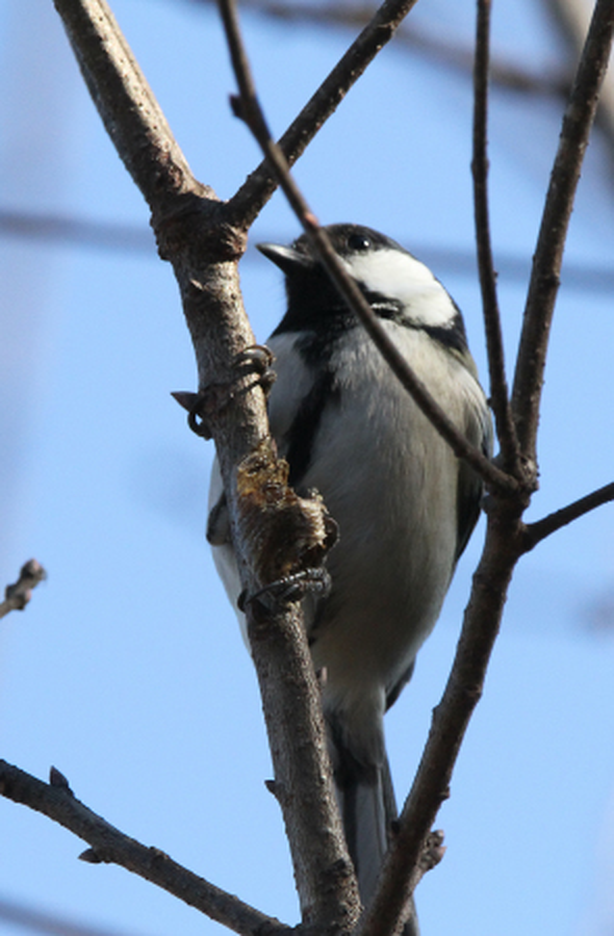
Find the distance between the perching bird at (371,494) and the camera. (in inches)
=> 12.0
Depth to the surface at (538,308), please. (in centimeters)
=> 20.3
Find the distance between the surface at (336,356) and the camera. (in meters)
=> 0.310
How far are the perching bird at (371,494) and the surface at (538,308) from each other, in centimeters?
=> 10.6
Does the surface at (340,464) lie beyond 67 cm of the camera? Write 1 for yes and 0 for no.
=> 0
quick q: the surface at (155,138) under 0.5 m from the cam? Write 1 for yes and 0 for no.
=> 1
